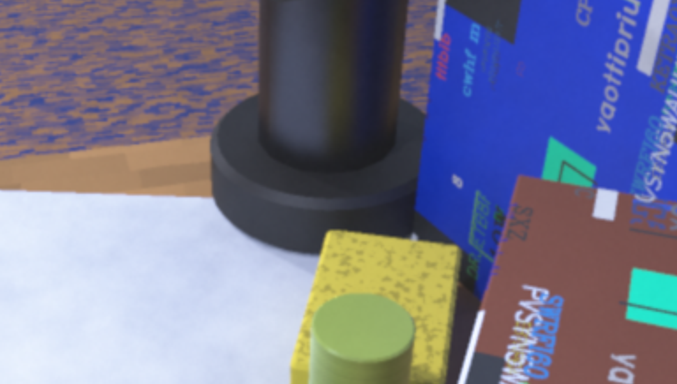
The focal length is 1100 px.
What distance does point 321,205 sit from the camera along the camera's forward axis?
21.19 inches

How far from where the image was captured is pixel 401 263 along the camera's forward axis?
0.50 metres

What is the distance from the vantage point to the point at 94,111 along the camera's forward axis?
8.015ft

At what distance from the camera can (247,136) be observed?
582 mm

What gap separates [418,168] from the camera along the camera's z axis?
1.849 ft

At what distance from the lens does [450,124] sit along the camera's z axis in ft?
1.69

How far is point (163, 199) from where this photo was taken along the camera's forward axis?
1.943 ft

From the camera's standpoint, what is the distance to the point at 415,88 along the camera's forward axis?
257.0 centimetres
